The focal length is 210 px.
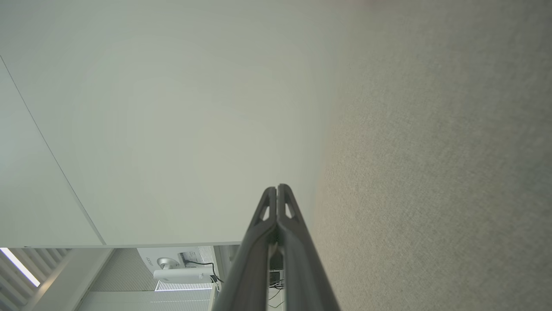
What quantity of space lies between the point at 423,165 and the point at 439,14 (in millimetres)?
110

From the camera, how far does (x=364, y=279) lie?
0.250 metres

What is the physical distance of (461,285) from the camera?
0.433 ft

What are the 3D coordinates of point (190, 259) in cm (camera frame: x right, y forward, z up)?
(-51.7, 129.0, -53.0)

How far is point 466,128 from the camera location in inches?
5.07

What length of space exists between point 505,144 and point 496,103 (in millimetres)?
24

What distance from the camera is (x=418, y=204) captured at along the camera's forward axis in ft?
0.547

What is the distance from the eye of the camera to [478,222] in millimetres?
122

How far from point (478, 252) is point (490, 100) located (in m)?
0.089

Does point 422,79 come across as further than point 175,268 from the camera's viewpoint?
No

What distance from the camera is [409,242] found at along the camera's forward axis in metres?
0.176

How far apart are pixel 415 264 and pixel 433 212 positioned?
48 millimetres

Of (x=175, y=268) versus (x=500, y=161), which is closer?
(x=500, y=161)

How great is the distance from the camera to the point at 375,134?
0.227 m

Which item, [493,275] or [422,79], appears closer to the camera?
[493,275]

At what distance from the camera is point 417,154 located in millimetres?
168

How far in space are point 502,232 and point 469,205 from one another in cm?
2.2

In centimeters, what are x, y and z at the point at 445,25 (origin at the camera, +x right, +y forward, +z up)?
(11.8, 14.1, 10.2)

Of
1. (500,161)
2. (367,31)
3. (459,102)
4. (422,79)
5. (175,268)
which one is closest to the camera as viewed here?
(500,161)

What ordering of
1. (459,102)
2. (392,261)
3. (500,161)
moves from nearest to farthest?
(500,161)
(459,102)
(392,261)

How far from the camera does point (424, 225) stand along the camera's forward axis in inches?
6.34

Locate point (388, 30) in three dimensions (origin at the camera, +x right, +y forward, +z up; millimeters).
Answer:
(113, 207, 142)
